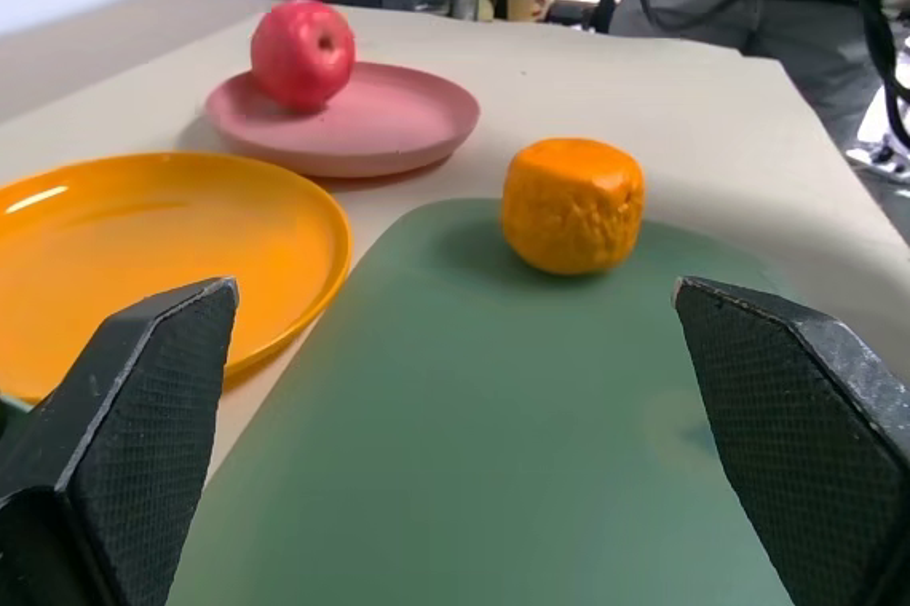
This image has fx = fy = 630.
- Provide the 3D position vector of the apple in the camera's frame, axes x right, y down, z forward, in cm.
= (-6.6, -13.4, 43.1)
